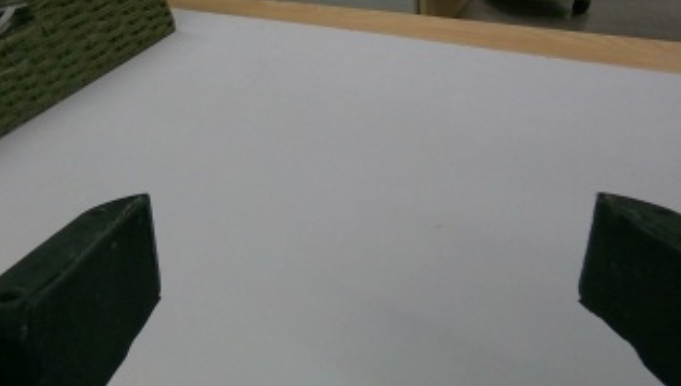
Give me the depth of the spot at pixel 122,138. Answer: around 39 cm
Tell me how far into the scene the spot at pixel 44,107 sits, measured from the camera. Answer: around 44 cm
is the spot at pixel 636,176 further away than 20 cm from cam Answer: yep
